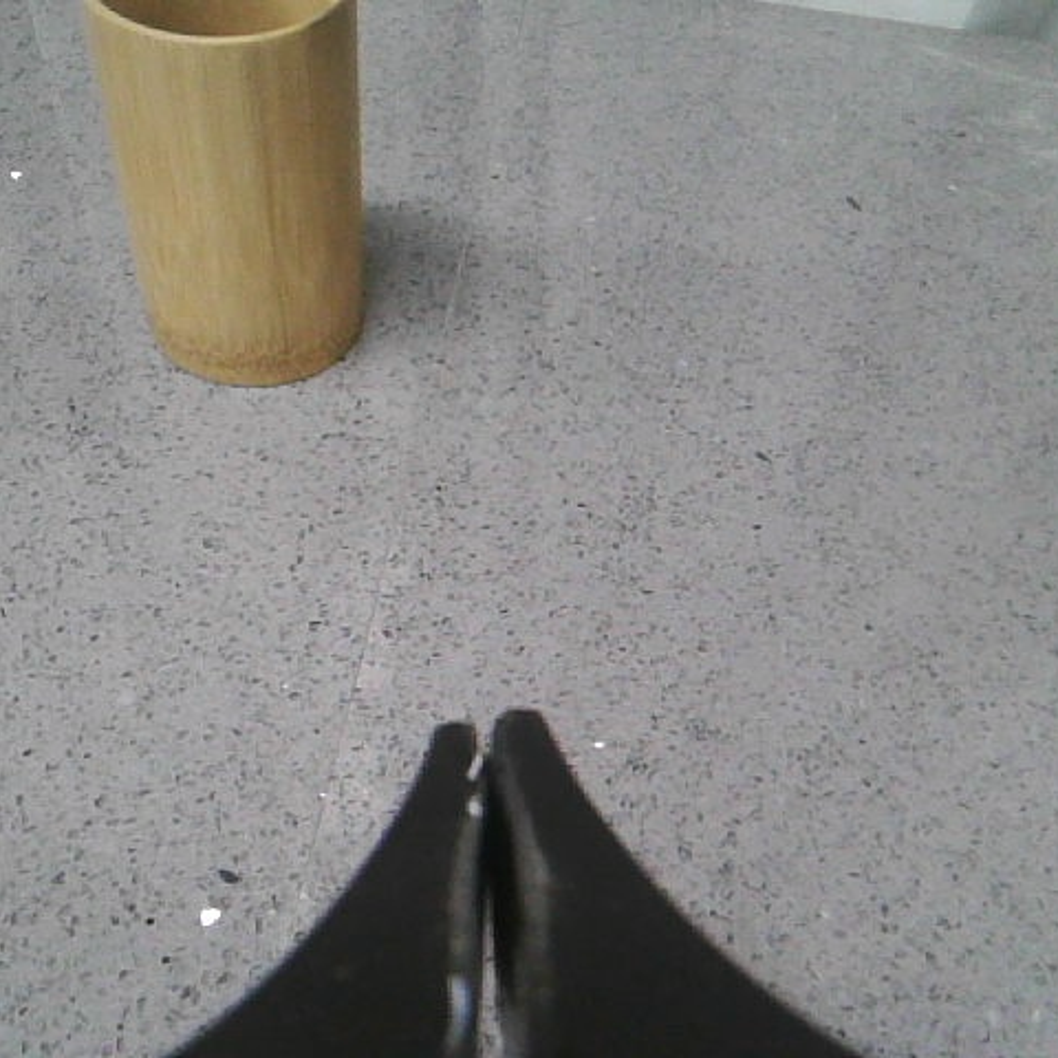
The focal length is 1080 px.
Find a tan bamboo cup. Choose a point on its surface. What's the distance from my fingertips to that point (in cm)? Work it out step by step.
Where the fingertips would meet: pixel (510, 801), depth: about 11.7 cm
Tan bamboo cup: pixel (228, 93), depth: about 30.2 cm
Forward = object depth - fingertip depth = 30.2 - 11.7 = 18.5 cm
Right of the fingertips: about -7.3 cm
Down from the fingertips: about -14.5 cm
Total distance = sqrt(forward^2 + right^2 + down^2) = sqrt(18.5^2 + (-7.3)^2 + (-14.5)^2) = 24.6 cm
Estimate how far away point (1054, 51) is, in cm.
60.6
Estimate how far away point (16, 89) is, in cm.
49.8
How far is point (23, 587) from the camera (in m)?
0.326
